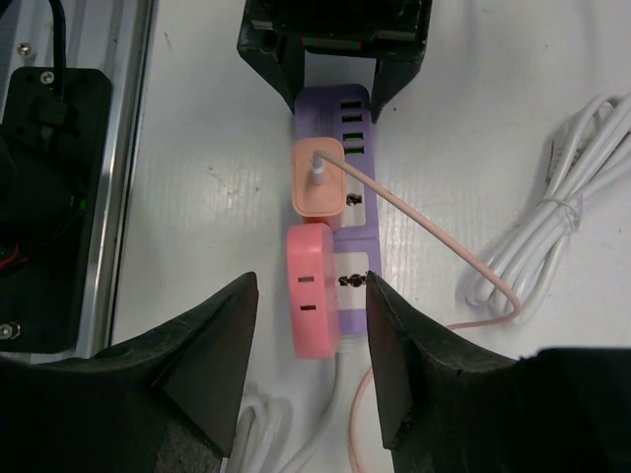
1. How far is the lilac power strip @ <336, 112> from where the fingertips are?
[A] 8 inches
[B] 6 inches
[B] 6 inches
